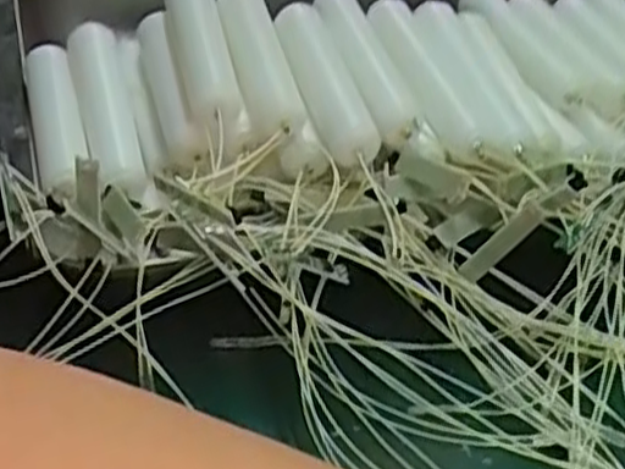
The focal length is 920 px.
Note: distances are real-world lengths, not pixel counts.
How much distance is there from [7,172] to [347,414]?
144mm

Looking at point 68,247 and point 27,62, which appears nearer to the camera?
point 68,247

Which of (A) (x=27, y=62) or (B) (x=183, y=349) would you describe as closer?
(B) (x=183, y=349)

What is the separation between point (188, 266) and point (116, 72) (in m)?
0.149

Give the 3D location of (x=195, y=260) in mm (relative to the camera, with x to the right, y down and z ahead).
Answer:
(-38, 9, 304)

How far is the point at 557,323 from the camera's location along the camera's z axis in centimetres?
33.4

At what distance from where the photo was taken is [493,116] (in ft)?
1.156

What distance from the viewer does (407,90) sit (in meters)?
0.353

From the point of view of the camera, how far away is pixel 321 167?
1.069 feet

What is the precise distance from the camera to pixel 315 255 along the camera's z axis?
0.976ft

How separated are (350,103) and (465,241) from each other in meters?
0.065

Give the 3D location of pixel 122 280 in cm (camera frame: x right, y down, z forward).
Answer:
(-6.2, 1.5, 30.0)

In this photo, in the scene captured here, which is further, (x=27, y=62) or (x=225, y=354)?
(x=27, y=62)

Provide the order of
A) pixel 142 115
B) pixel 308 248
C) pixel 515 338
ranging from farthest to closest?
pixel 142 115, pixel 515 338, pixel 308 248

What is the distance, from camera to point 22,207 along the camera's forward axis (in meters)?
0.313

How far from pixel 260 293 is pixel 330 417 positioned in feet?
0.160

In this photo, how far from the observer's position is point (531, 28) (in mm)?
447

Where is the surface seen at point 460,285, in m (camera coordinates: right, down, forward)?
(0.051, 0.018, 0.317)

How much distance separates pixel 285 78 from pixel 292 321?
0.334 feet

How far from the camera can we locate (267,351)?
1.114 ft

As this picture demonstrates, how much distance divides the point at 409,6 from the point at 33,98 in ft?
0.569

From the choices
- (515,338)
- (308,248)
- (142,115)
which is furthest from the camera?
(142,115)

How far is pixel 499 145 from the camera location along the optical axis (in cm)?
33.3
